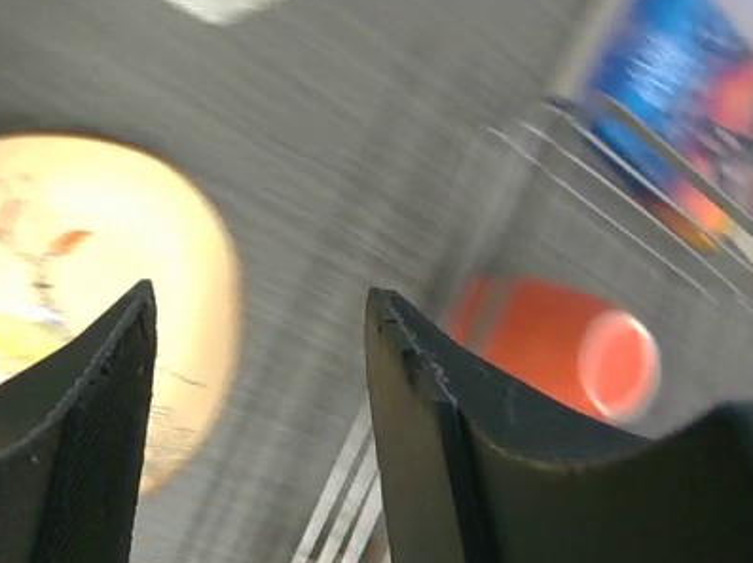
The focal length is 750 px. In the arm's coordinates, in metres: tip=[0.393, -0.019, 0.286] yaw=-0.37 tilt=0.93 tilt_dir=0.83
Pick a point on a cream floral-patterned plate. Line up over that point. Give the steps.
Cream floral-patterned plate: pixel (19, 236)
Spot straight below the gripper: (48, 226)
Gap right in the image ≈ -0.013 m
Gap up in the image ≈ -0.005 m
Image right, in the arm's axes = (cos(yaw), sin(yaw)) = (cos(-0.37), sin(-0.37)) = (0.932, -0.362)
Image up, in the arm's axes = (-sin(yaw), cos(yaw)) = (0.362, 0.932)
Move = gap right × image right + gap up × image up = -0.013 × (0.932, -0.362) + (-0.005) × (0.362, 0.932) = (-0.014, 0.000) m
Goal = tip + move = (0.393, -0.019) + (-0.014, 0.000) = (0.379, -0.019) m
Length of the move = √((-0.014)² + 0.000²) = 0.014 m
Lined up before the move (within 0.02 m)? 0.014 < 0.02, so yes
